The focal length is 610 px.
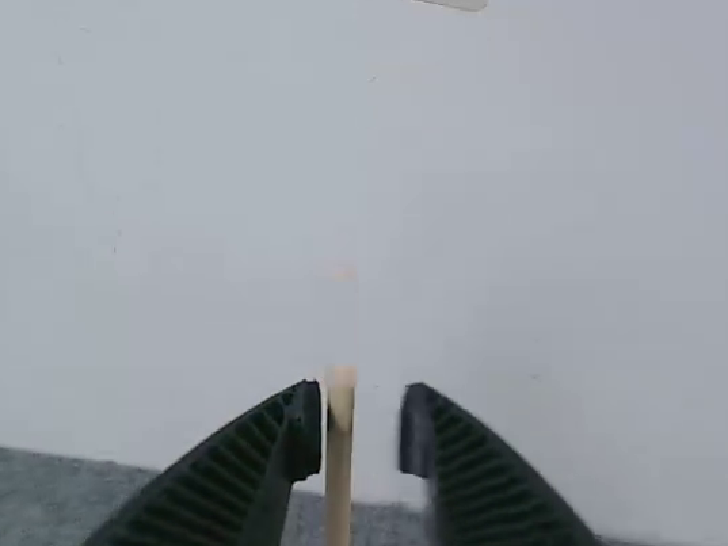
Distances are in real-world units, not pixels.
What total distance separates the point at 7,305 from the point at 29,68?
0.516 ft

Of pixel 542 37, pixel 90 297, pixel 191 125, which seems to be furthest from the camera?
pixel 90 297

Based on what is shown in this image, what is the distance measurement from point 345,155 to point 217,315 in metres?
0.13

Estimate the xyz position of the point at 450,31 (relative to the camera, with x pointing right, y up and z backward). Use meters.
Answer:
(0.043, 0.119, -0.304)

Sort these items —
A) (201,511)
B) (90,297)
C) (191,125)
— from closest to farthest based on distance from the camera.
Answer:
1. (201,511)
2. (191,125)
3. (90,297)

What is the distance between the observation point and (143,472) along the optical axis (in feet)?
1.43

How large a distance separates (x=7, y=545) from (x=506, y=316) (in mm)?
337

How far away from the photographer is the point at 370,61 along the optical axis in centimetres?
31.3

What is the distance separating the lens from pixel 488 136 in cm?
32.2

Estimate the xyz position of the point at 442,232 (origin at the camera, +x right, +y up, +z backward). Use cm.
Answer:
(4.5, 2.3, -34.7)

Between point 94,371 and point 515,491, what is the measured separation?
0.39m

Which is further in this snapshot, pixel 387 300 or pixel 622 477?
pixel 622 477

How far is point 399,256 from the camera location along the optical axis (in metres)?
0.36

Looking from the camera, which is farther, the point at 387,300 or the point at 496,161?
the point at 387,300

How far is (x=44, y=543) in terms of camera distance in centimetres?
38.1

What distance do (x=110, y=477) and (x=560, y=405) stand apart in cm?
31.0

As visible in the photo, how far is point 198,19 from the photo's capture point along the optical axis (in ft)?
1.03

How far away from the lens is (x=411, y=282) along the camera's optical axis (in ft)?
1.19

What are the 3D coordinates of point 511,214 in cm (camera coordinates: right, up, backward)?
(8.2, 3.2, -33.8)

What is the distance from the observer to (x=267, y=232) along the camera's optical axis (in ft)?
1.18

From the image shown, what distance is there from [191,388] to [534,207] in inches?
9.95

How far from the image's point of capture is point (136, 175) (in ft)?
1.15

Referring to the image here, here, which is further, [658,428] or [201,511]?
[658,428]
